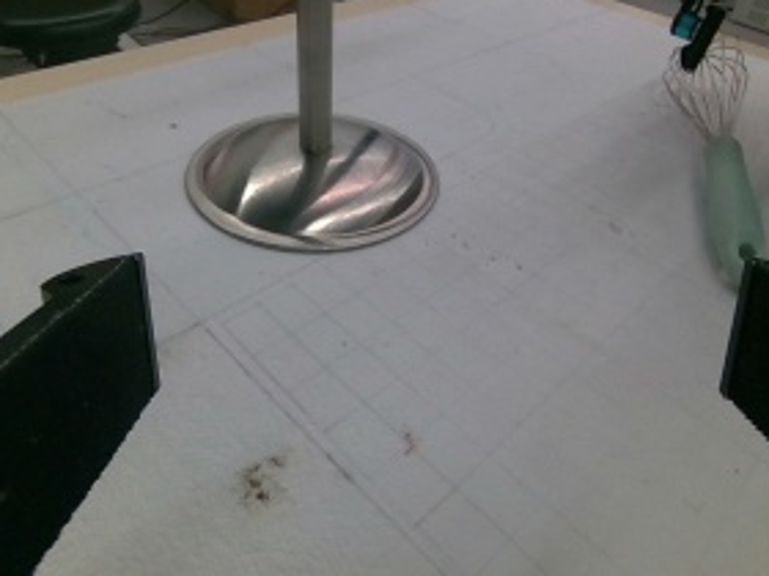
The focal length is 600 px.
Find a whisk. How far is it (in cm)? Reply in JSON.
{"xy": [707, 89], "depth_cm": 50.5}
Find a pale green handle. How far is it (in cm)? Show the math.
Pixel: (731, 207)
Opposite edges: (709, 215), (757, 205)
Apparent size = sqrt((757 - 709)**2 + (215 - 205)**2) = 49 px
Actual size ~ 2.6 cm
Depth = focal length * actual size / apparent size = 600 * 2.6 / 49 = 31.8 cm
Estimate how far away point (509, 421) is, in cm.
23.1
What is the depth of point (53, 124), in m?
0.371
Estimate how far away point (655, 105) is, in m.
0.471
